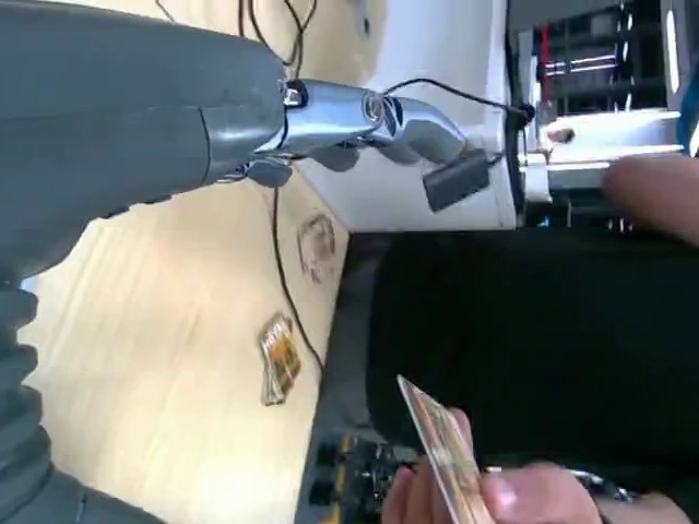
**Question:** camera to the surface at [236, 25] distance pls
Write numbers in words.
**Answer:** Four hundred eighty-five millimetres

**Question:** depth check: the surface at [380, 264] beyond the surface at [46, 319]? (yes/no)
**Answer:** Yes

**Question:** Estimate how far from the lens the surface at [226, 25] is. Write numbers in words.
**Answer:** Four hundred seventy-two millimetres

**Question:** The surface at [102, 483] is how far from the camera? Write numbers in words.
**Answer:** Three hundred forty-six millimetres

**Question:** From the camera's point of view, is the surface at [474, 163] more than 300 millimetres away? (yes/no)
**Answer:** Yes

